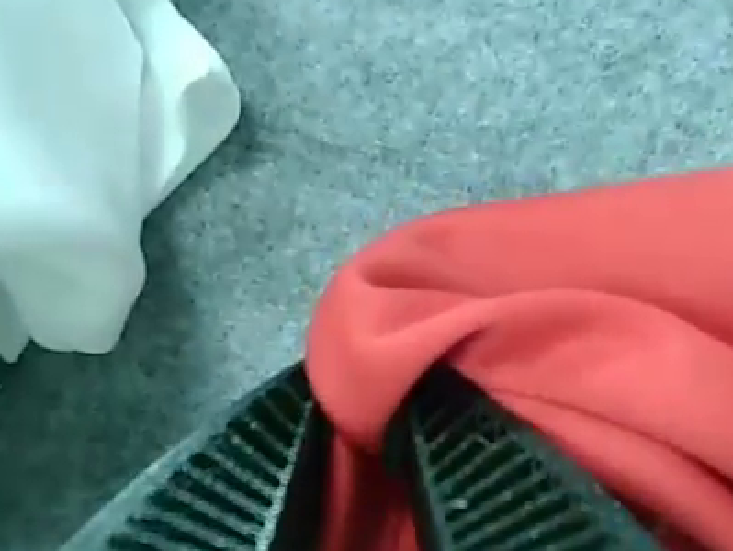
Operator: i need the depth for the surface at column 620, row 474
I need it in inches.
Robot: around 4.7 inches
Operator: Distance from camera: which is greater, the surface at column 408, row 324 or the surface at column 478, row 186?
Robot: the surface at column 478, row 186
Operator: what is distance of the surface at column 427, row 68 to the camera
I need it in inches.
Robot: around 6.0 inches
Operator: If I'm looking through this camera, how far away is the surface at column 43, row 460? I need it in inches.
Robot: around 6.0 inches
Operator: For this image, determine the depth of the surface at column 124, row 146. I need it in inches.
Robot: around 5.5 inches
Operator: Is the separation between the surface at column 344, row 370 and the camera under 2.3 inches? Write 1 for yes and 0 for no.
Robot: 0
